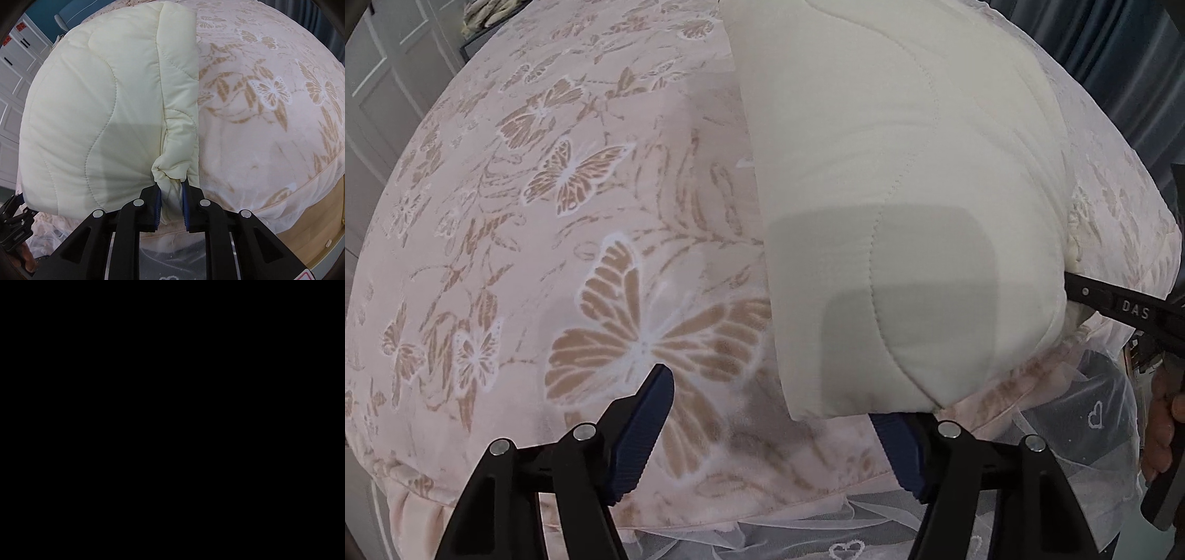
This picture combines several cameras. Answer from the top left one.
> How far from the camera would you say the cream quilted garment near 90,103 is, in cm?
I'd say 9.6cm.
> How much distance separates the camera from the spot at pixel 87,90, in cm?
I'd say 9.4cm.
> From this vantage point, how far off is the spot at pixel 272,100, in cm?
I'd say 13.1cm.
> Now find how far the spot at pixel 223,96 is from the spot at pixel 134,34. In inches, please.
Around 5.0in.
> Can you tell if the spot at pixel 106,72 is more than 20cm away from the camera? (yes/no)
no
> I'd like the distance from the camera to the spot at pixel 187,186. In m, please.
0.098m or so.
